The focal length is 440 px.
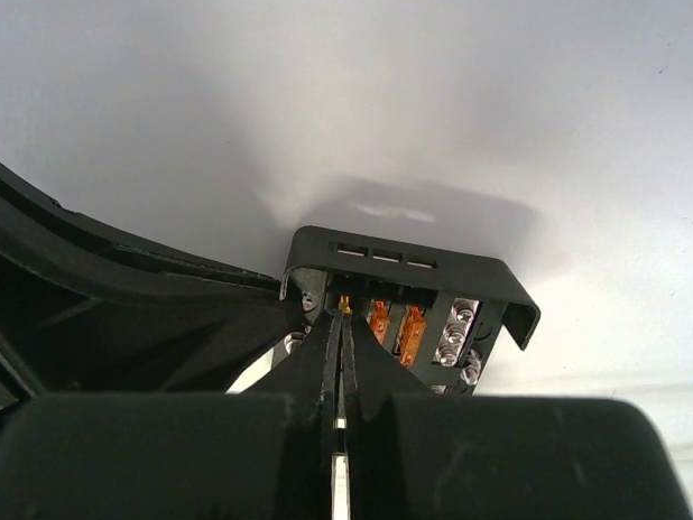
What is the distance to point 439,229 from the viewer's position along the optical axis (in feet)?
0.54

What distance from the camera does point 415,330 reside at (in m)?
0.15

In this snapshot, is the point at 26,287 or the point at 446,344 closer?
the point at 26,287

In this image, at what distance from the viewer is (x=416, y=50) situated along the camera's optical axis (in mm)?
138

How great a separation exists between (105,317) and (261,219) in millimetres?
73

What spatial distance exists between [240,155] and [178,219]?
3.5 centimetres

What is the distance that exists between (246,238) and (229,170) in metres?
0.03

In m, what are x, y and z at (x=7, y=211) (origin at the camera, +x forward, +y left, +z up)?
(0.085, 0.066, 0.009)

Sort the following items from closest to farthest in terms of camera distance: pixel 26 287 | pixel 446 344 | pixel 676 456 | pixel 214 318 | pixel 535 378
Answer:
pixel 26 287 → pixel 214 318 → pixel 446 344 → pixel 535 378 → pixel 676 456

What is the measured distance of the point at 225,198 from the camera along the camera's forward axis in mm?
161

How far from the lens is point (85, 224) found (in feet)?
0.39

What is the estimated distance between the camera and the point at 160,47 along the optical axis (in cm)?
13.8

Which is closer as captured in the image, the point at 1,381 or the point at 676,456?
the point at 1,381

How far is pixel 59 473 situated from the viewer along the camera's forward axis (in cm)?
3.0

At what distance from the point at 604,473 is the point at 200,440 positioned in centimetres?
2.8

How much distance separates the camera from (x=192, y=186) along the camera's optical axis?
15.9cm

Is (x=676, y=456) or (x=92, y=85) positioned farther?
(x=676, y=456)

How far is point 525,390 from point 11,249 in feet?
0.66

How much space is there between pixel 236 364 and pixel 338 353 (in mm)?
53

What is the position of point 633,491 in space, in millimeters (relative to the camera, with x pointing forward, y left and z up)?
(29, -19, -16)

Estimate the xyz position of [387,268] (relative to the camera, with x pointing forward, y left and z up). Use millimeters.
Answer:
(145, -13, -3)

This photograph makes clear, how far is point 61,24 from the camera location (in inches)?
5.32

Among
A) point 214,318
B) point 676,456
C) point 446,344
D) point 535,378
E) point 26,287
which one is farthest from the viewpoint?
point 676,456
